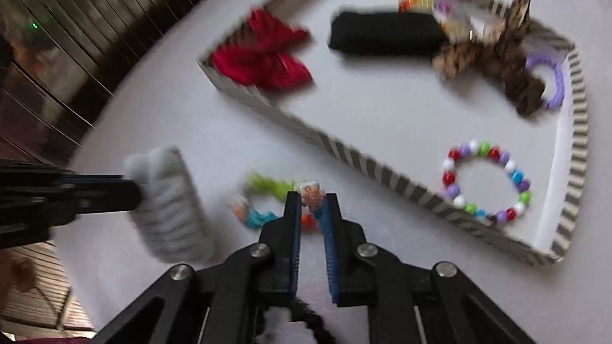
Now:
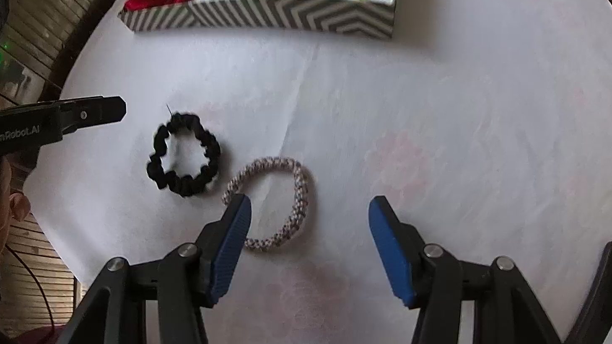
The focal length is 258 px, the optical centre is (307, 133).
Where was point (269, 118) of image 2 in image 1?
hidden
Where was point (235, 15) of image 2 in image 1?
[391, 182]
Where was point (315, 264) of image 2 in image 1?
out of view
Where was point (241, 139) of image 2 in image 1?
[360, 342]
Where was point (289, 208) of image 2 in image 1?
out of view
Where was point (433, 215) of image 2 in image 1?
out of view
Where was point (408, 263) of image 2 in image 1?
on the gripper
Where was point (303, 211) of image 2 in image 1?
out of view
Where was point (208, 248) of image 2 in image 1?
on the gripper
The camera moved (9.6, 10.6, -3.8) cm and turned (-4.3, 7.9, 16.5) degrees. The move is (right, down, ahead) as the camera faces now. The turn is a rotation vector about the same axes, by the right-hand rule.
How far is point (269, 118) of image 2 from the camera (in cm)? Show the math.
Match in image 1: hidden, so can't triangulate
Depth by eye ≈ 17.4 cm
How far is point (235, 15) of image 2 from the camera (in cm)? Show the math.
Match in image 1: (391, 182)
Lens distortion: too large to triangulate
Depth by eye ≈ 19.6 cm
